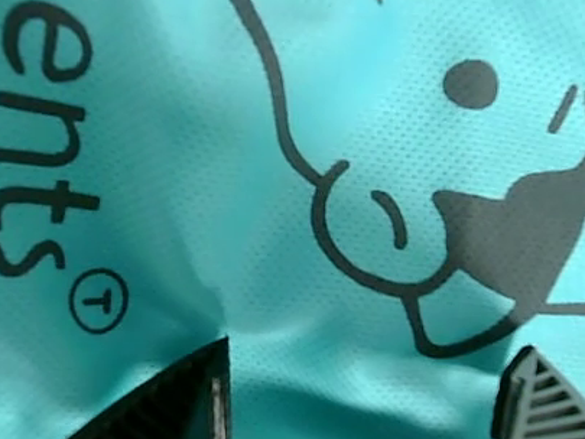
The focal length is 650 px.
Relative to the camera, the point at <561, 264> sits at a depth of 0.13 meters.
Between the point at <367, 198> and the point at <169, 387>, the one lying at greater depth is the point at <367, 198>.
The Euclidean distance from the point at <367, 198> to the point at <256, 392> measures 0.05 meters.
The distance between the camera and the point at <340, 412> comes out to 0.13 meters.
Along the camera's viewing axis, the point at <447, 169> is 0.13 meters out.
